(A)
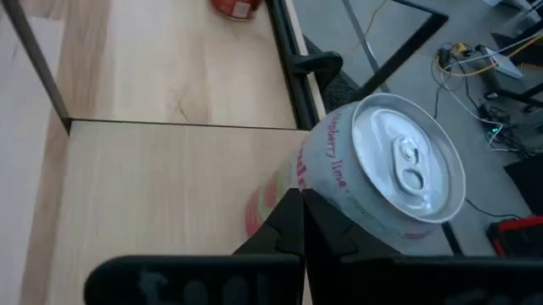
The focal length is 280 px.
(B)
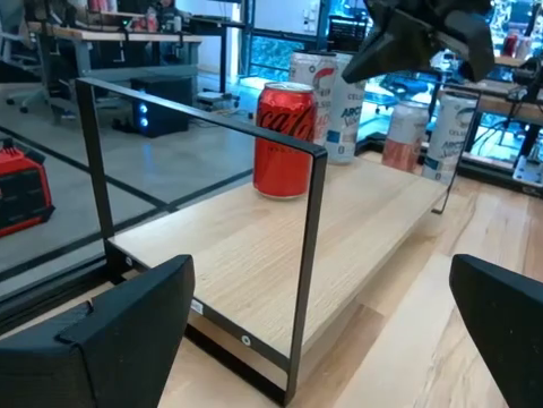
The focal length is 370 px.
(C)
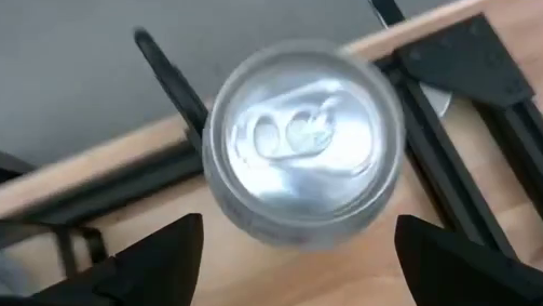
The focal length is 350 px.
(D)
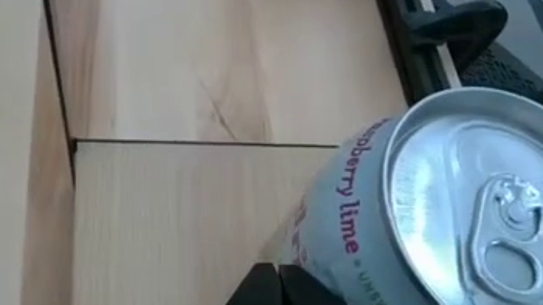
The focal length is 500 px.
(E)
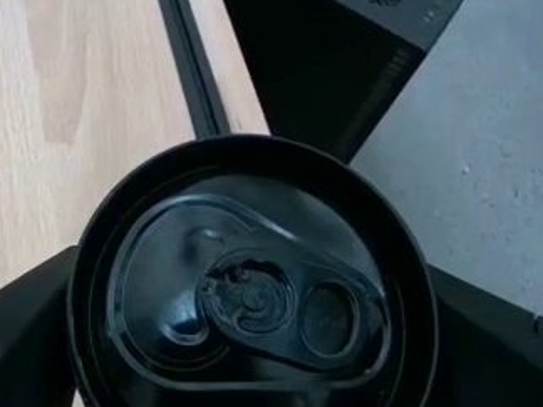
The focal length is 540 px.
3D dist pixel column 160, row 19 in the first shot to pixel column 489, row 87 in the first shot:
2.88m
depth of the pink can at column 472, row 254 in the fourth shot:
0.11m
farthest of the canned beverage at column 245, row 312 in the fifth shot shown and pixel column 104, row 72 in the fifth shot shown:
pixel column 104, row 72 in the fifth shot shown
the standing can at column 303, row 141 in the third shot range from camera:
0.11m
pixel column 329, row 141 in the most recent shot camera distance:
0.99m
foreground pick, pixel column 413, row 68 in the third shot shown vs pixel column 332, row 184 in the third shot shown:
pixel column 332, row 184 in the third shot shown
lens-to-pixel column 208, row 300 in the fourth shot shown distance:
0.19m
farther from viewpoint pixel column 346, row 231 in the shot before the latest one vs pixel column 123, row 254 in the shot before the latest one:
pixel column 123, row 254 in the shot before the latest one
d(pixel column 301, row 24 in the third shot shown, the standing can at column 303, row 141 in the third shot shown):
1.09m
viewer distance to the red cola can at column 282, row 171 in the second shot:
0.42m
